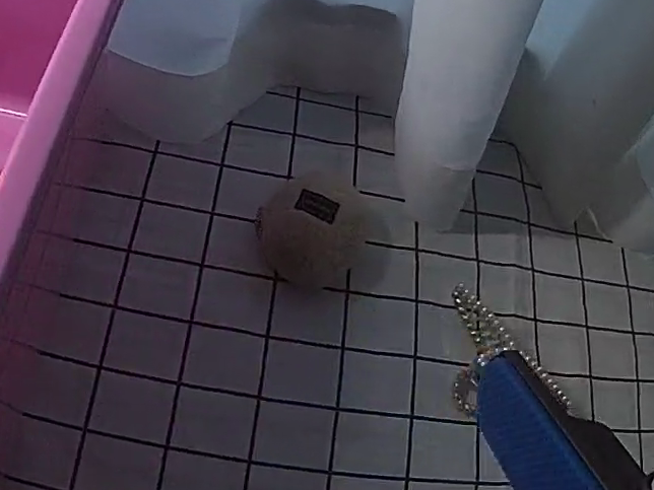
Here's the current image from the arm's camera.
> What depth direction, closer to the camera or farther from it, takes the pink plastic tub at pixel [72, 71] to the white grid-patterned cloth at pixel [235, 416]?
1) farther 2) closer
1
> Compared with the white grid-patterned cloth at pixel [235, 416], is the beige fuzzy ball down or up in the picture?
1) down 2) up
2
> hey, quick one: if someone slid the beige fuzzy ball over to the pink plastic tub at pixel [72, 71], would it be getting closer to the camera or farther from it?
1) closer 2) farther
1
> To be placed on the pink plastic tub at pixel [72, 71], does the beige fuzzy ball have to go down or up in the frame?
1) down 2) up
2
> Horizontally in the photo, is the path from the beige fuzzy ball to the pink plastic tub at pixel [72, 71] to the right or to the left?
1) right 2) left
2
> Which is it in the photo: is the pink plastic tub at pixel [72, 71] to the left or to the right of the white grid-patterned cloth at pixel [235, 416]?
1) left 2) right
1
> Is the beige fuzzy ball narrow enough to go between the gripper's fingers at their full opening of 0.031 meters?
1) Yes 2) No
2
